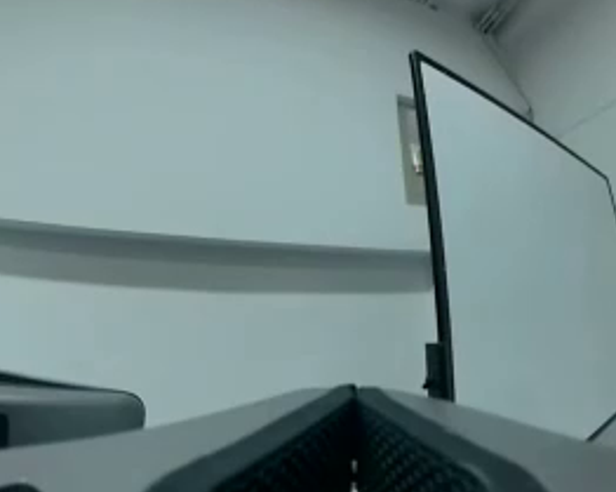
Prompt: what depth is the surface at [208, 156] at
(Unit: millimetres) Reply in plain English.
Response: The range from the camera to the surface at [208, 156] is 1163 millimetres.

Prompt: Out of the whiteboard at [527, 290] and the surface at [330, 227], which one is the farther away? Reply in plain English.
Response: Of the whiteboard at [527, 290] and the surface at [330, 227], the more distant from the viewpoint is the surface at [330, 227].

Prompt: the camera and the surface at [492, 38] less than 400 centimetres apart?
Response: Yes.

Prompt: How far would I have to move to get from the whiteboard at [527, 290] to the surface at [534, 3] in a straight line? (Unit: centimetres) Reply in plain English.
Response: Measured point to point, the whiteboard at [527, 290] and the surface at [534, 3] are 212.4 centimetres apart.

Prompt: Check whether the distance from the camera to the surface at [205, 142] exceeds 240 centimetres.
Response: No.

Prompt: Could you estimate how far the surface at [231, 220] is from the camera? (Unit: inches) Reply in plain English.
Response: The surface at [231, 220] has a depth from the camera of 45.1 inches.

